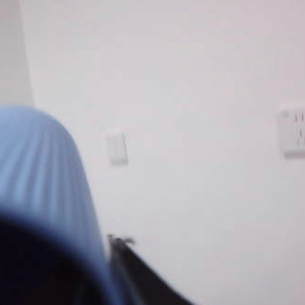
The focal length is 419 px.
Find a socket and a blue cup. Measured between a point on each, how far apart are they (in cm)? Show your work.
Socket: pixel (304, 129), depth ≈ 74.8 cm
Blue cup: pixel (2, 174), depth ≈ 10.4 cm
Gap across the image ≈ 38.2 cm
Depth gap = 74.8 - 10.4 = 64.4 cm
Straight-line distance = √(gap across the image² + depth gap²) = √(38.2² + 64.4²) = 74.9 cm
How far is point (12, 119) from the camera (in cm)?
16.5
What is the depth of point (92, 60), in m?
1.118
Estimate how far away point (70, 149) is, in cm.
17.4
